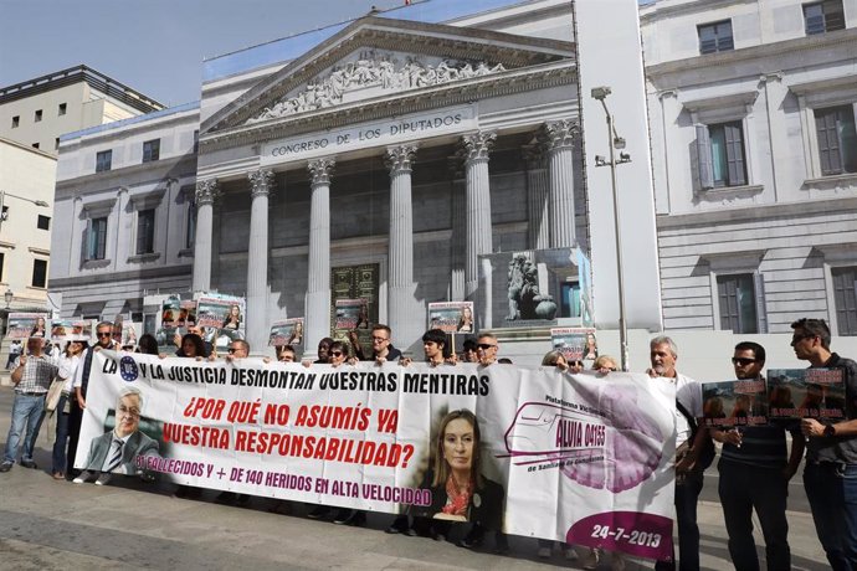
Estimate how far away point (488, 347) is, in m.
5.777
